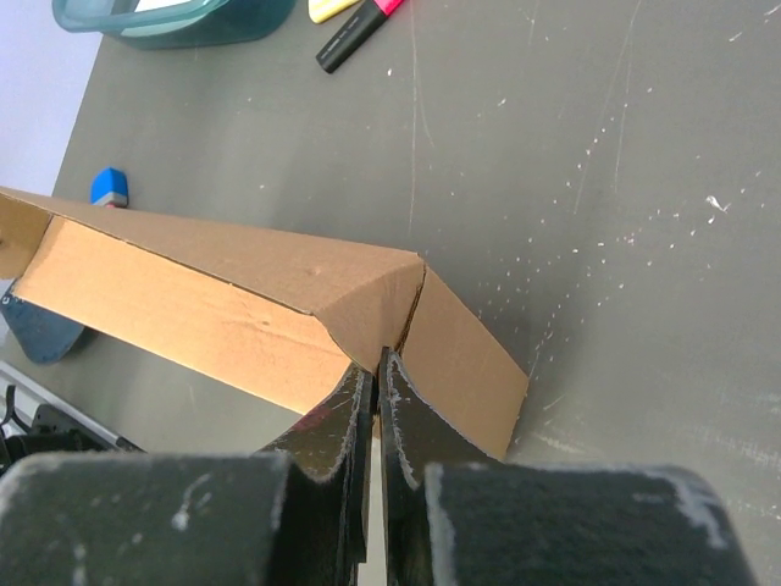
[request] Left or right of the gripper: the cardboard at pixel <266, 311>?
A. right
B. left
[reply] B
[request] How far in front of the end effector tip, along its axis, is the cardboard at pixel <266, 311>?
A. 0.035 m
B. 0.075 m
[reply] A
